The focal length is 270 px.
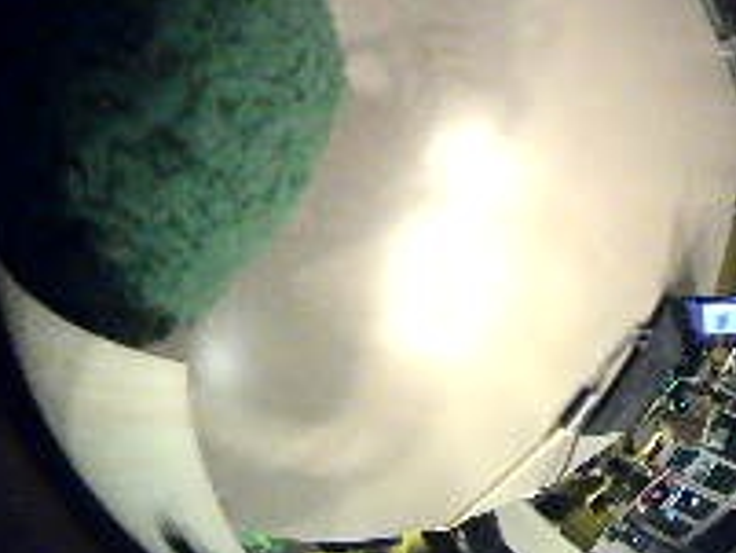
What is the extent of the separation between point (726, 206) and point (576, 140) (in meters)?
0.711

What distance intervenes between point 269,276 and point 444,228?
101mm

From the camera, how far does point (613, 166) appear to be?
0.164 meters

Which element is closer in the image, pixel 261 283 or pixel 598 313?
pixel 261 283

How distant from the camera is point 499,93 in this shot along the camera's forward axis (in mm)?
128

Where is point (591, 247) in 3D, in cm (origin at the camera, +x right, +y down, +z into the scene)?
(19.5, -1.4, 19.3)

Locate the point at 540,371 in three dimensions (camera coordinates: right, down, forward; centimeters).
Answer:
(15.3, 10.4, 23.6)

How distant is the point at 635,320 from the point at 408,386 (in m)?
0.326

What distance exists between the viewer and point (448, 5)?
0.333ft

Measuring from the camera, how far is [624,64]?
120 mm

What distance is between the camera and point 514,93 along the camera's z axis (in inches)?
5.05

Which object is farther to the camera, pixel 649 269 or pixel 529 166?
pixel 649 269

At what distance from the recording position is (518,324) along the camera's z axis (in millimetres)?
203

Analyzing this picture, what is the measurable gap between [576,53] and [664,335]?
470 millimetres

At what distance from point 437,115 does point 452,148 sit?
0.069 feet

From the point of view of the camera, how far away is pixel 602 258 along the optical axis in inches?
7.96

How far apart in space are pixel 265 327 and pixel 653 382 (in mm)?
642

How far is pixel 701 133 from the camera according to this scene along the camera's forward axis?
17.1 cm

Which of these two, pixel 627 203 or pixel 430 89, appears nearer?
pixel 430 89

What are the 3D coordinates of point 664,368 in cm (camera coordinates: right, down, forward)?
(54.8, 25.7, 35.6)

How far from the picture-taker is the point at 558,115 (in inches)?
5.42
